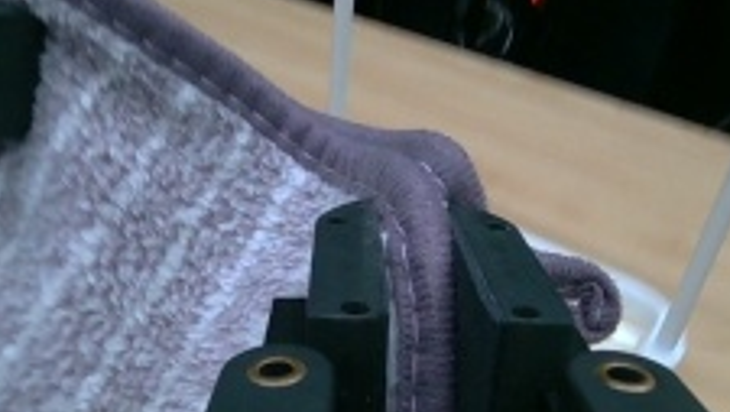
Given the point at (x=481, y=261) and the point at (x=47, y=368), the farther one from the lens is the point at (x=47, y=368).
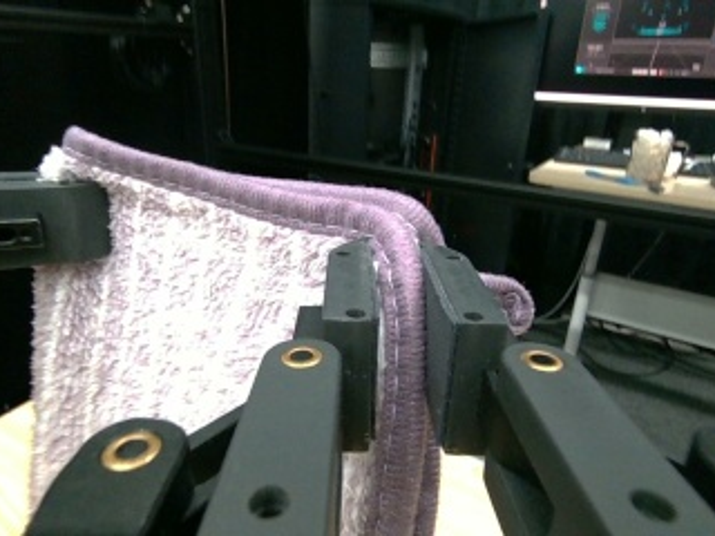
Given the point at (x=380, y=54) and the point at (x=242, y=197), the farther one from the lens is the point at (x=380, y=54).
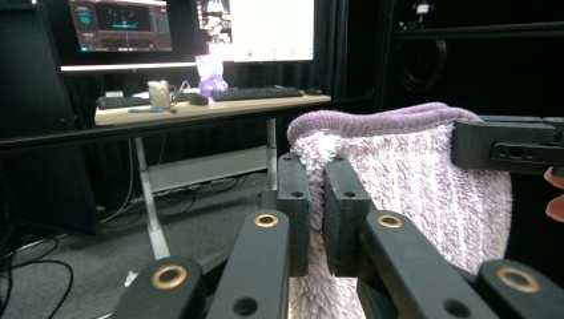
Given the point at (x=226, y=194) and the point at (x=426, y=210), the farther one from the lens is the point at (x=226, y=194).
